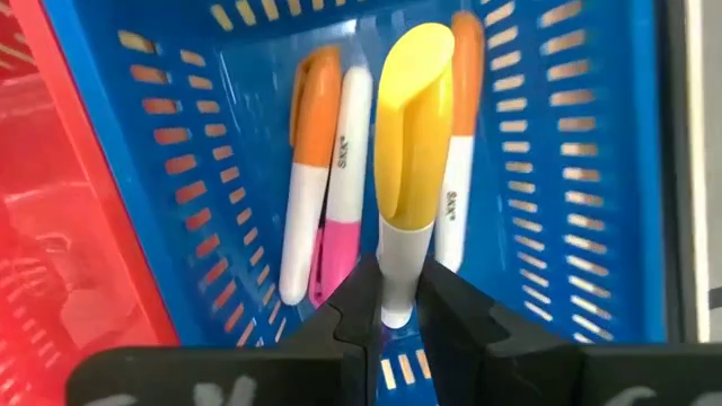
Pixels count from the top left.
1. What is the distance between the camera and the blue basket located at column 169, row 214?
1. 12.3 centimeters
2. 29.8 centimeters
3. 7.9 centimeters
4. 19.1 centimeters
3
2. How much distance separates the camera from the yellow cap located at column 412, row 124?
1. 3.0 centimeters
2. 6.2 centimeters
2
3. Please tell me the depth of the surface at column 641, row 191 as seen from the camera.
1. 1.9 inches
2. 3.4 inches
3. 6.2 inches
2
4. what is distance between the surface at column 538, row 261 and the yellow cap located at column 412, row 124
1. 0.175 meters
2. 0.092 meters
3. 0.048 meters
2
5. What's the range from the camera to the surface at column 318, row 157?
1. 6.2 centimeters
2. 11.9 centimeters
2
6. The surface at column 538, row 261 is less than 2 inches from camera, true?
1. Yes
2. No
2
